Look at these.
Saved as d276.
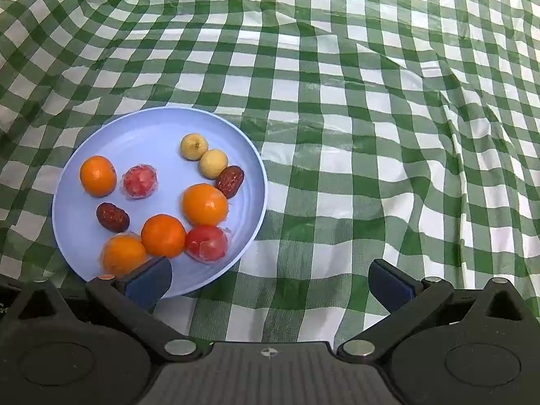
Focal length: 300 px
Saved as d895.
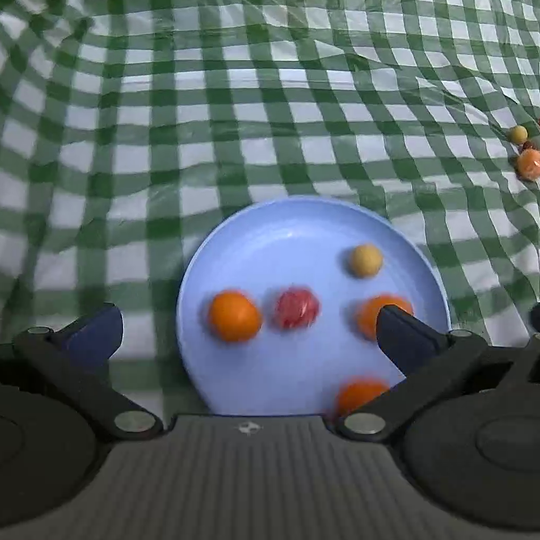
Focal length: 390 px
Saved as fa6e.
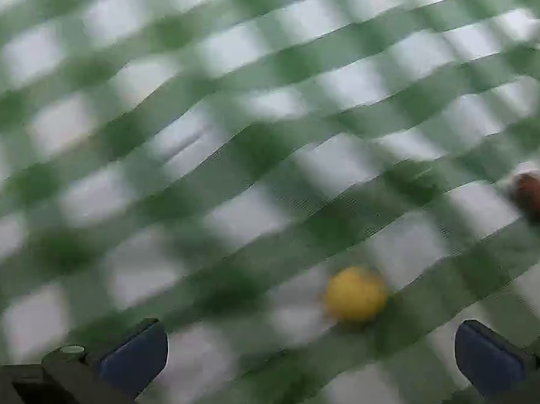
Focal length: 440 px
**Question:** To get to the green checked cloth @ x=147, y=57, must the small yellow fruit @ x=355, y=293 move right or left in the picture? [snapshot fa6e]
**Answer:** left

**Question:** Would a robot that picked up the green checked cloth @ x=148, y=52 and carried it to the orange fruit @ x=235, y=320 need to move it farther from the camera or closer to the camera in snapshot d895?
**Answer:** closer

